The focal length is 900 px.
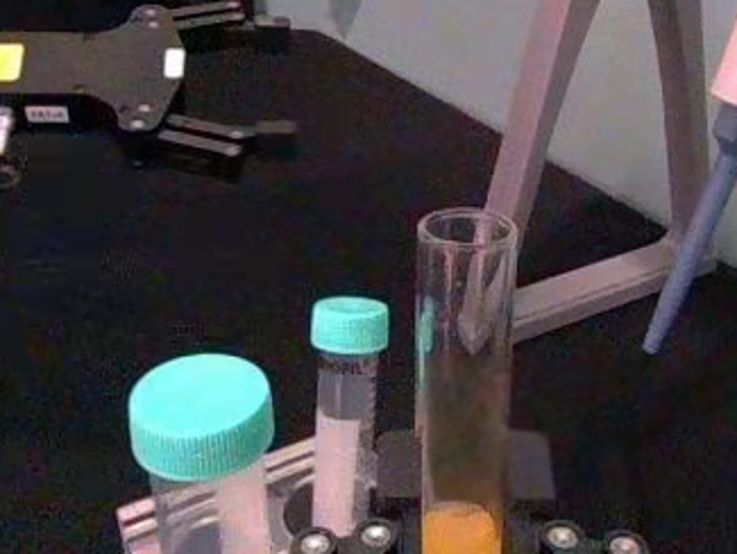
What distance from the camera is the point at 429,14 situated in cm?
72.6

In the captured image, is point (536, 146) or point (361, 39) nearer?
point (536, 146)

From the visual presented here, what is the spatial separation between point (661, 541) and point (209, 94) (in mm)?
545

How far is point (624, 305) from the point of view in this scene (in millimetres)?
476

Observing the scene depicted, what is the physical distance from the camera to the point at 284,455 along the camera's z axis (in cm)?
27.4

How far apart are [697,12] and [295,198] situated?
0.283 metres

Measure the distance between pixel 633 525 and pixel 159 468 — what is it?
20.6 cm

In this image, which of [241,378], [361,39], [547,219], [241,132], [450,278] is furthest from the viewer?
[361,39]

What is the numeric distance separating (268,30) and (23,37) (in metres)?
0.113

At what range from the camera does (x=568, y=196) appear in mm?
585

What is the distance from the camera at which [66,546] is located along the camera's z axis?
34.6 cm

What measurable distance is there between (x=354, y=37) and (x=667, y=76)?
1.553 feet

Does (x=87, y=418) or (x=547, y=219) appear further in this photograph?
(x=547, y=219)

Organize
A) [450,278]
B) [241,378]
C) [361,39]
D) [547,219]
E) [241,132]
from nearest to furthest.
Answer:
[450,278]
[241,378]
[241,132]
[547,219]
[361,39]

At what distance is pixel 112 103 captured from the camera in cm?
39.4

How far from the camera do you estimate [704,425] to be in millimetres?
395

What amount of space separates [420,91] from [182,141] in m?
0.398

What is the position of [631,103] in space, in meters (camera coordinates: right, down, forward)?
(0.166, -0.109, 0.548)

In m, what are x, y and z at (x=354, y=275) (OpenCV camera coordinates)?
(-0.007, -0.002, 0.503)

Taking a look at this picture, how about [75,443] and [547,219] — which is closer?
[75,443]

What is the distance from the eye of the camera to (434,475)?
0.148 metres

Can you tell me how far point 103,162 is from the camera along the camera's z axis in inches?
25.08

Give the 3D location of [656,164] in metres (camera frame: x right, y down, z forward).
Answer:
(0.180, -0.070, 0.544)
